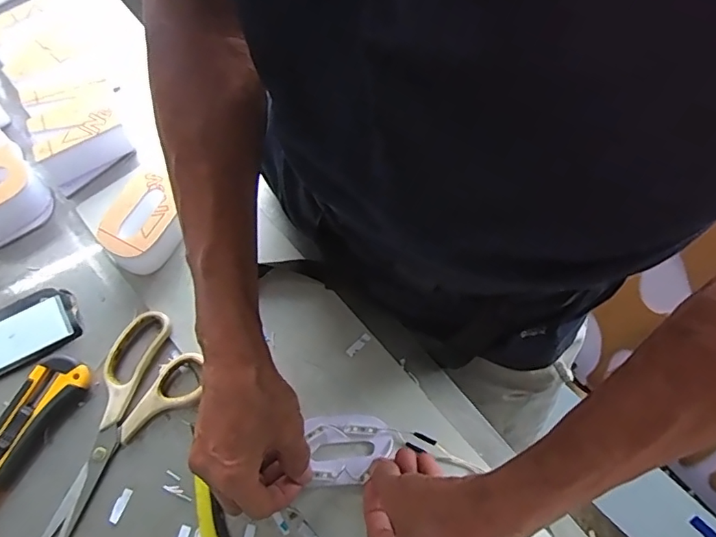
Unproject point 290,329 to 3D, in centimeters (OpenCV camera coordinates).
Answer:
(-6.0, 5.4, 44.5)

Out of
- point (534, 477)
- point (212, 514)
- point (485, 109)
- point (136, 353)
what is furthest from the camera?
point (136, 353)

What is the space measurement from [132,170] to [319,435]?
32.2 centimetres

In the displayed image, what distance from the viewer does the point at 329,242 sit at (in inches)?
15.97

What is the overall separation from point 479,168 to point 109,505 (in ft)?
1.220

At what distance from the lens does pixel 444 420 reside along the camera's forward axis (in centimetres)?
42.8

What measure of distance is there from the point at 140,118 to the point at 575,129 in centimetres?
41.1

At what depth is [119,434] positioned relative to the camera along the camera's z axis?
1.328 feet

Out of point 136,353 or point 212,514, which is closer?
point 212,514

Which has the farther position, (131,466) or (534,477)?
(131,466)

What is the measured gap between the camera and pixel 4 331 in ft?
1.389

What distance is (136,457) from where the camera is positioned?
1.328ft

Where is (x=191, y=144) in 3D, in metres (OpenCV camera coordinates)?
(-0.106, -0.079, 0.317)

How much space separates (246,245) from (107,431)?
0.204m

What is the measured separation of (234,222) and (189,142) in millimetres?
58

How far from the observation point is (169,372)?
0.421m

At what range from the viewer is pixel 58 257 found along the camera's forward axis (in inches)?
18.29

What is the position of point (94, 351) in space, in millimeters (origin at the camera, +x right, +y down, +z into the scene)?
(-232, 73, 436)

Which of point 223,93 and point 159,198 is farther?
point 159,198

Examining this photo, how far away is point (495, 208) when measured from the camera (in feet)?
0.870

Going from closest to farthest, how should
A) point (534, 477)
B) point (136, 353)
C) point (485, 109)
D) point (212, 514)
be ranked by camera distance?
point (485, 109) → point (534, 477) → point (212, 514) → point (136, 353)

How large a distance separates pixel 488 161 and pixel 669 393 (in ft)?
0.527

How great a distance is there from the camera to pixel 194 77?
0.312m
